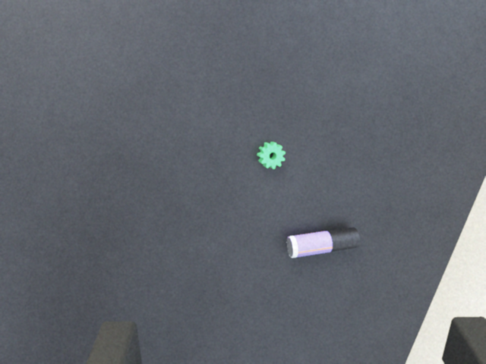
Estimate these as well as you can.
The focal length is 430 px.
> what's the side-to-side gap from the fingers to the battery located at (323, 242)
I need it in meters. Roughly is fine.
Right 0.06 meters
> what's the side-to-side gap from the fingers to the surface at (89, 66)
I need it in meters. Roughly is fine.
Left 0.14 meters
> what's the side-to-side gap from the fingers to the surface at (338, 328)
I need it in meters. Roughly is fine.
Right 0.09 meters
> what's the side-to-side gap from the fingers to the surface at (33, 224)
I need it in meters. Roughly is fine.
Left 0.20 meters
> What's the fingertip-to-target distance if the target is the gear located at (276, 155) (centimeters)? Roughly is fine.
27 centimeters
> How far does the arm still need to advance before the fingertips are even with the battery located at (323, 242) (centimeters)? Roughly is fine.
25 centimeters
